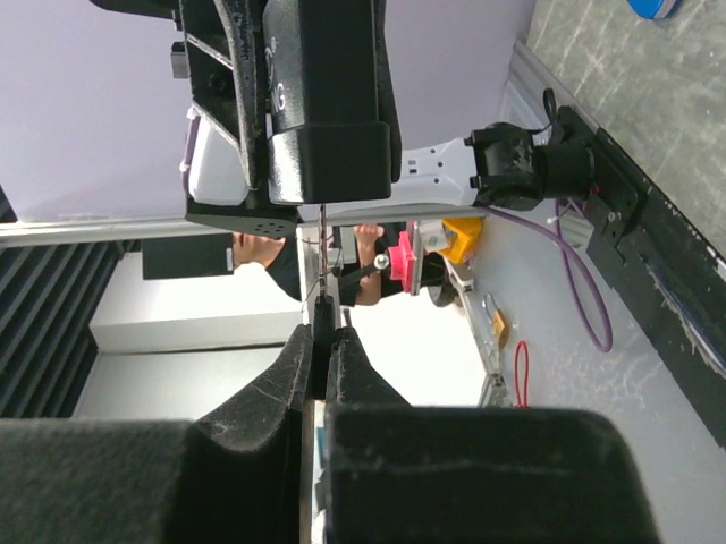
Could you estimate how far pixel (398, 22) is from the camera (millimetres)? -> 719
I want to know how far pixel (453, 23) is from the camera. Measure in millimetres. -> 727
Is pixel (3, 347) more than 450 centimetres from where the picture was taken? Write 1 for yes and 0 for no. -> 0
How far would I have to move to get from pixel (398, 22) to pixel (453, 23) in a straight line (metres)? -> 0.082
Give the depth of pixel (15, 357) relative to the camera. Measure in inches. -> 111.8
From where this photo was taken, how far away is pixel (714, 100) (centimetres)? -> 39.6
